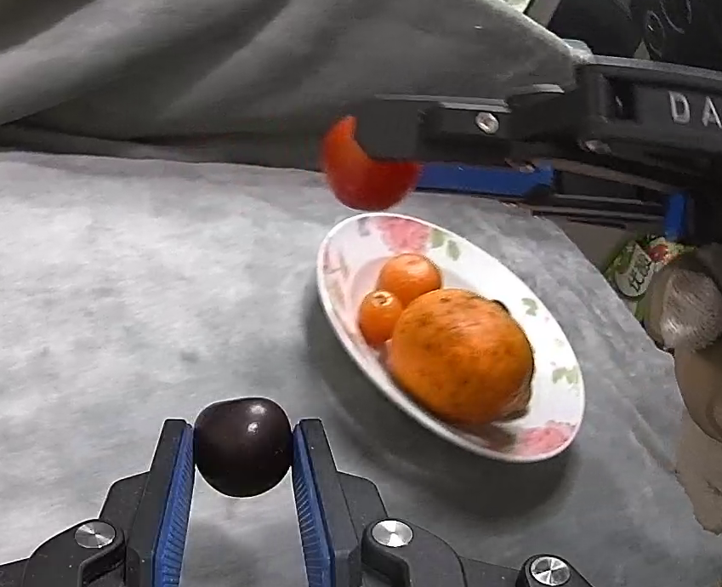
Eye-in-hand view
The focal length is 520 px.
**Which lies at the greater depth: the spot at pixel (512, 120) or the spot at pixel (40, 31)?**
The farther one is the spot at pixel (40, 31).

**Which lies at the greater depth: the spot at pixel (603, 7) or the spot at pixel (544, 155)?**
The farther one is the spot at pixel (603, 7).

**Which lies at the greater depth: the spot at pixel (645, 357) or the spot at pixel (328, 240)?**
The farther one is the spot at pixel (645, 357).

**Quick one: depth of the spot at pixel (666, 522)?**
It's 292 mm away.

**Can you measure the spot at pixel (603, 7) to the spot at pixel (645, 357)?**
Close to 1577 mm.

**Work out how far the spot at pixel (512, 120) is from the spot at pixel (40, 31).**
~262 mm

**Please determine how far apart the spot at pixel (328, 240) and the spot at pixel (544, 155) are.**
Just about 170 mm.

